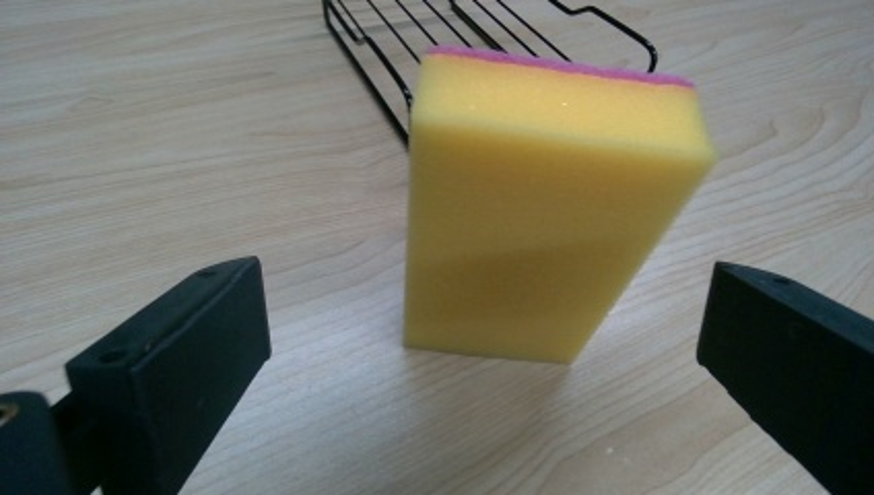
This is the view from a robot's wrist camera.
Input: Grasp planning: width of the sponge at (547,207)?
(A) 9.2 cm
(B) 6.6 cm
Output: (B) 6.6 cm
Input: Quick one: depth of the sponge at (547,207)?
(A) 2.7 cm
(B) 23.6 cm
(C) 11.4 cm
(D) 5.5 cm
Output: (C) 11.4 cm
